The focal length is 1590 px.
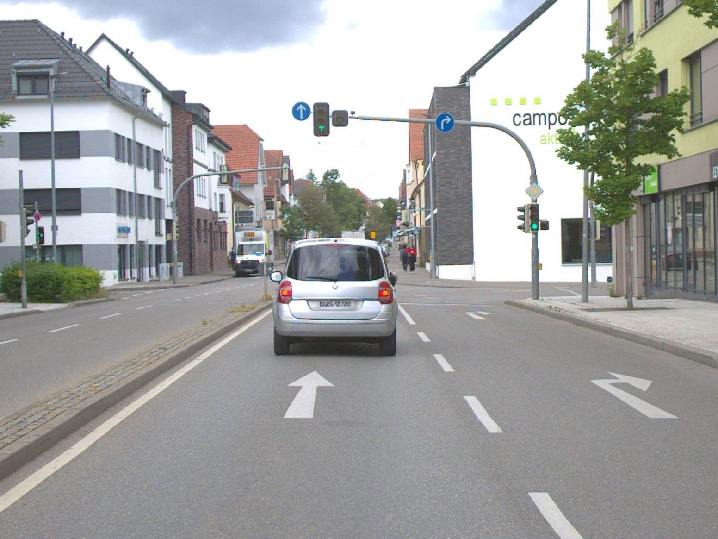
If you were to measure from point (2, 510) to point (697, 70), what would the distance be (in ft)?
114

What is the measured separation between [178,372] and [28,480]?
8216 mm

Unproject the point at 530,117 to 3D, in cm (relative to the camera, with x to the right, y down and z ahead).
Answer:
(845, -742, 7803)

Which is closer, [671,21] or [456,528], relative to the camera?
[456,528]

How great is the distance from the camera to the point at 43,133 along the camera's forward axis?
255ft

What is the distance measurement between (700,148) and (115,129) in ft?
139

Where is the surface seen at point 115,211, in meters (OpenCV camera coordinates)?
(-11.91, -2.82, 77.61)

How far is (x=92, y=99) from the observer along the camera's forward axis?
3053 inches

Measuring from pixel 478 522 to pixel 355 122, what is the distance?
132 ft

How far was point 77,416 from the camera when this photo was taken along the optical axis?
12.9 metres

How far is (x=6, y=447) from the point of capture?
36.0 ft

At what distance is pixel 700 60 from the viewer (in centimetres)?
4072

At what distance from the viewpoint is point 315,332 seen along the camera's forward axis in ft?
66.6

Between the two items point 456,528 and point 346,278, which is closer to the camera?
point 456,528

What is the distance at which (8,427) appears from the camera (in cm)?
1320

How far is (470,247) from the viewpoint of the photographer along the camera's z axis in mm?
78369

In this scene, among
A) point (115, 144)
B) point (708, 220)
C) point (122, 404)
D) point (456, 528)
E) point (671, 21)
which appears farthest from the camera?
point (115, 144)

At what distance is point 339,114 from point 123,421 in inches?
1399

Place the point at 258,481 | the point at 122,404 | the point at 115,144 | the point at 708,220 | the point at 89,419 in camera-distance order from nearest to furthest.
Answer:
the point at 258,481 → the point at 89,419 → the point at 122,404 → the point at 708,220 → the point at 115,144

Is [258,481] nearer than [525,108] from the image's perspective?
Yes

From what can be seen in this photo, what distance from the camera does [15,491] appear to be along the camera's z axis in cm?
977

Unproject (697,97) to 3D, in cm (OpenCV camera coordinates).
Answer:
(887, -449, 4140)

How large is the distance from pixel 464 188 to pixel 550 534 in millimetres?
70151
